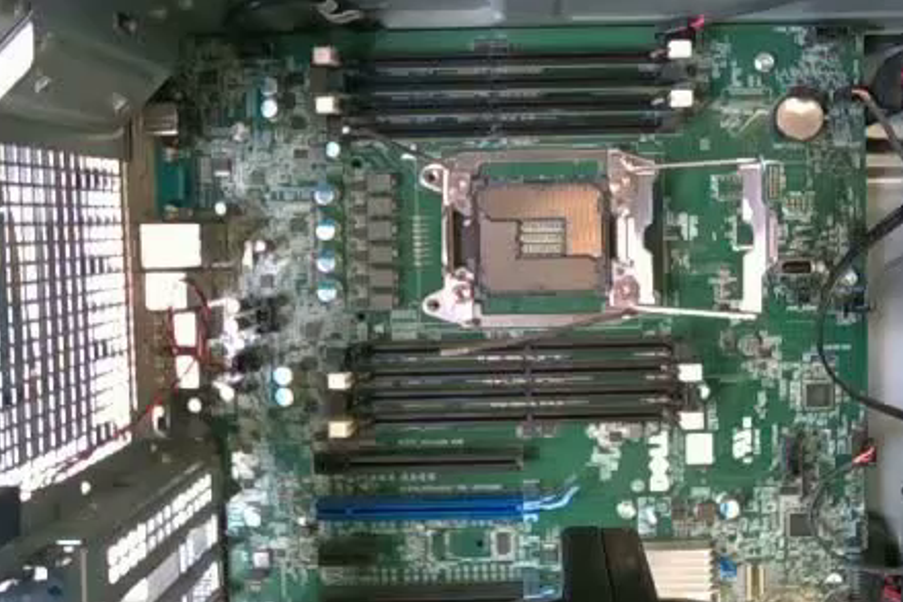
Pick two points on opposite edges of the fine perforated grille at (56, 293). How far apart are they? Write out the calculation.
Actual size ≈ 10.3 cm
Edges: (56, 148), (56, 457)
Size in pixels = 457 − 148 = 309 px
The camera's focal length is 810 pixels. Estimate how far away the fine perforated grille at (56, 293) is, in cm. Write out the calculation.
Depth = focal length × actual size / size in pixels = 810 × 10.3 / 309 = 27.0 cm
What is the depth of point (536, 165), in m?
0.352
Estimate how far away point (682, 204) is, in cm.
35.3
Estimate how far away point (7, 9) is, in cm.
20.9
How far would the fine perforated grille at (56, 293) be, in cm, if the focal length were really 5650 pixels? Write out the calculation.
Depth = focal length × actual size / size in pixels = 5650 × 10.3 / 309 = 188.3 cm
